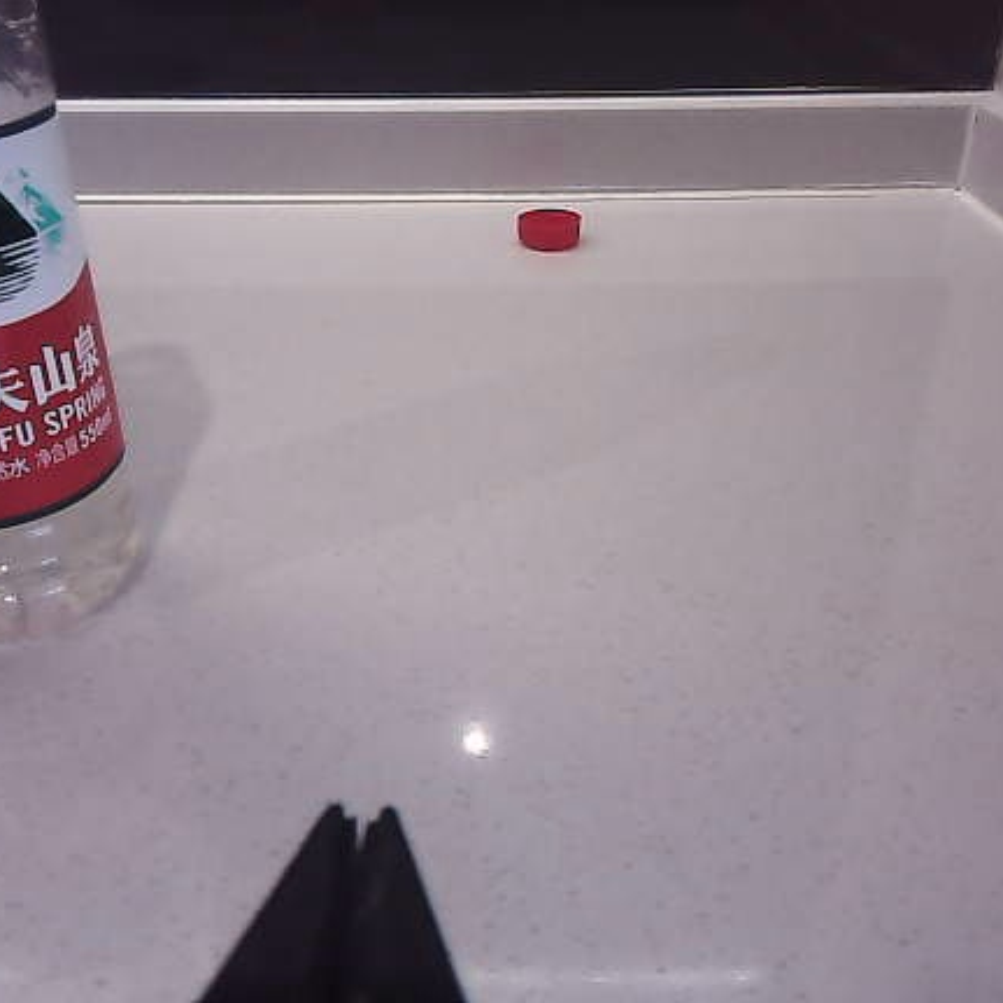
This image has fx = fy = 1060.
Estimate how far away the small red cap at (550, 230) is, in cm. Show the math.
Actual size ≈ 3.3 cm
Edges: (517, 230), (580, 230)
Size in pixels = 580 - 517 = 63 px
Distance = focal length * actual size / size in pixels = 1060 * 3.3 / 63 = 55.5 cm
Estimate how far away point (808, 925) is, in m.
0.202
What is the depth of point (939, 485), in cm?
34.3
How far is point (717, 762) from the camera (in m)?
0.238
